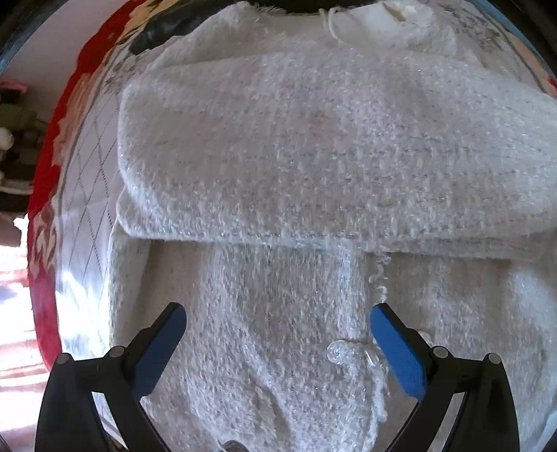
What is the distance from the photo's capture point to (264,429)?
0.430ft

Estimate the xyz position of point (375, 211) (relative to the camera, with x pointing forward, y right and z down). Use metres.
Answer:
(0.145, 0.067, -0.010)

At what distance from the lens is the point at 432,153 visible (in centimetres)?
14.0

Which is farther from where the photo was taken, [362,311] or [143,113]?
[143,113]

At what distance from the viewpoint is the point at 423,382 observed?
0.156ft

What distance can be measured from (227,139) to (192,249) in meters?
0.095

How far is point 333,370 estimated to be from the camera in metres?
0.133

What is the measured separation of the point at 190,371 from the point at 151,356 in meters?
0.130

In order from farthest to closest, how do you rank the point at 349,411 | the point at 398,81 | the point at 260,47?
the point at 260,47, the point at 398,81, the point at 349,411

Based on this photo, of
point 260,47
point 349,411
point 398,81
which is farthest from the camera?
point 260,47

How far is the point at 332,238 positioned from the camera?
0.483ft

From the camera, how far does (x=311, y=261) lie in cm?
15.2

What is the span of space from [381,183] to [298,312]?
10.9 cm

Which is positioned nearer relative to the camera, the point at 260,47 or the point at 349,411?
the point at 349,411

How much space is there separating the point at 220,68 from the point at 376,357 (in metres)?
0.285

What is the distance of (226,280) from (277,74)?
7.43 inches

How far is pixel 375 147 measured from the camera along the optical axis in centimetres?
15.2

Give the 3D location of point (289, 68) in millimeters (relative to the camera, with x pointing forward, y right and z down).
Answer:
(175, 11, -151)

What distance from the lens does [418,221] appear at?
0.448ft

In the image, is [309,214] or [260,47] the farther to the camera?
[260,47]

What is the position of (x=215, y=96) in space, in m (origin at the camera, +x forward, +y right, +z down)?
(0.177, -0.058, -0.121)

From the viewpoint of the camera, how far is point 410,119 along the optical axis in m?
0.147

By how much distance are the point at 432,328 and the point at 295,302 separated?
106 millimetres
